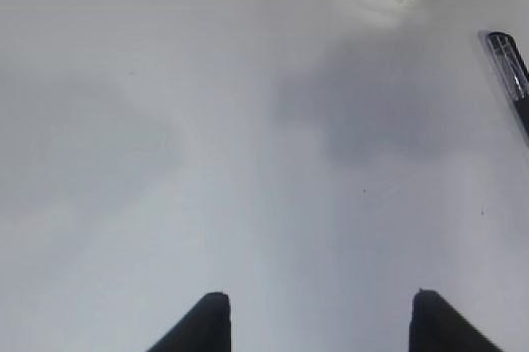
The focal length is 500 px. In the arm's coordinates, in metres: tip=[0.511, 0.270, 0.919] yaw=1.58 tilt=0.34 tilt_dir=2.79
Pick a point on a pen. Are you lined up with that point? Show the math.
Pen: at (511, 68)
Going straight down, the gripper lands at: (282, 243)
Gap right in the image ≈ 0.122 m
Gap up in the image ≈ 0.094 m
Image right, in the arm's axes = (cos(yaw), sin(yaw)) = (cos(1.58), sin(1.58)) = (-0.009, 1.000)
Image up, in the arm's axes = (-sin(yaw), cos(yaw)) = (-1.000, -0.009)
Move = gap right · image right + gap up · image up = 0.122 · (-0.009, 1.000) + 0.094 · (-1.000, -0.009) = (-0.095, 0.121) m
Target = tip + move = (0.511, 0.270) + (-0.095, 0.121) = (0.416, 0.391) m
Distance to move = √((-0.095)² + 0.121²) = 0.154 m
Lined up (within 0.02 m)? 0.154 ≥ 0.02, so no
